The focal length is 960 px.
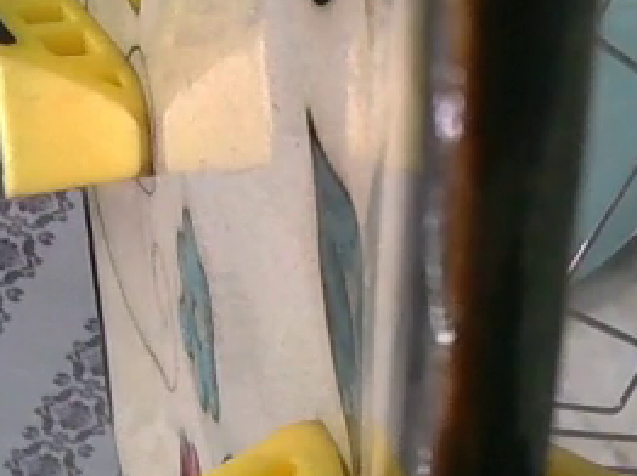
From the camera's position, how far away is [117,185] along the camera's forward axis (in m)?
0.226

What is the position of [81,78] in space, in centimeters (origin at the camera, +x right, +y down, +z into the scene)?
(-4.8, -3.3, 19.7)

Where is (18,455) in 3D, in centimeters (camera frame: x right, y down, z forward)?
(-27.9, 20.1, 94.7)

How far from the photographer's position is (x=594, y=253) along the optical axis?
0.491m

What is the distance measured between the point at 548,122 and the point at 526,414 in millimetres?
15

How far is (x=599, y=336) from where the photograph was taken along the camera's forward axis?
490 mm

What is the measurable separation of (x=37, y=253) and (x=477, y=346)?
0.874m

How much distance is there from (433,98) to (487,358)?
13mm

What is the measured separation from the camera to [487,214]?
0.044 meters

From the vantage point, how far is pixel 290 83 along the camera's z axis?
9.2 centimetres

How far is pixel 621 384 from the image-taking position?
0.464 m

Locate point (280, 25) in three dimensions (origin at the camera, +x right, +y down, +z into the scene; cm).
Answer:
(-0.4, -2.1, 9.4)

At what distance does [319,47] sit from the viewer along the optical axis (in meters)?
0.082

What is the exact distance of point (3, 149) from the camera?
8.04 inches

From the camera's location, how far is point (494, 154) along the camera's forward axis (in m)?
0.043
